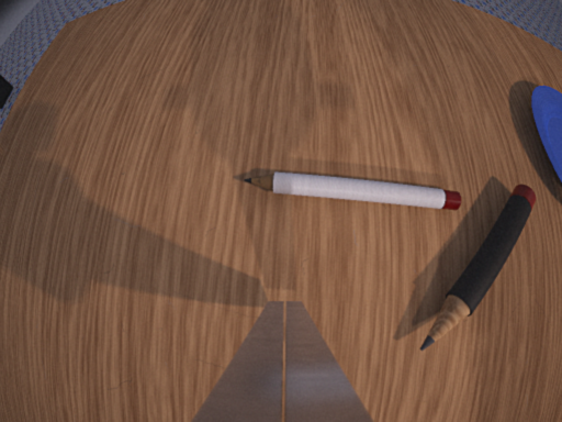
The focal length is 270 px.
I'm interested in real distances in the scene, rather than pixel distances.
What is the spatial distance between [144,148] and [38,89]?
0.710ft

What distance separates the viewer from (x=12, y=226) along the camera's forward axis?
0.498 ft

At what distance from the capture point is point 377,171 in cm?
14.9

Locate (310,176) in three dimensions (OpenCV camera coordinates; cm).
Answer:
(1.5, -1.8, 13.9)

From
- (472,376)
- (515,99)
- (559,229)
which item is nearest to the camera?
(472,376)

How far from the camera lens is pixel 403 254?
0.135 meters

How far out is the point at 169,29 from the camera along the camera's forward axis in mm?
203

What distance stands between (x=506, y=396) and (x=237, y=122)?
0.255m

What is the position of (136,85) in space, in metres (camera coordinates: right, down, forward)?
(-0.117, -0.102, 0.182)

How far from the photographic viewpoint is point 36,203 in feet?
0.512

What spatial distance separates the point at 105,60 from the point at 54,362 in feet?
0.867

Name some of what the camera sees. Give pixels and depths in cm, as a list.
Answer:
- marker (358, 190): 13.5 cm

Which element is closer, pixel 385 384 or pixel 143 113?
pixel 385 384

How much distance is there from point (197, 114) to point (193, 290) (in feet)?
0.367

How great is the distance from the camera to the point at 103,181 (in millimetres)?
157

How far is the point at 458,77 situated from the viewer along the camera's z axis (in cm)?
17.2

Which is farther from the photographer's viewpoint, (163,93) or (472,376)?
(163,93)

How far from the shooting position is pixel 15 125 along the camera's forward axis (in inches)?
7.40
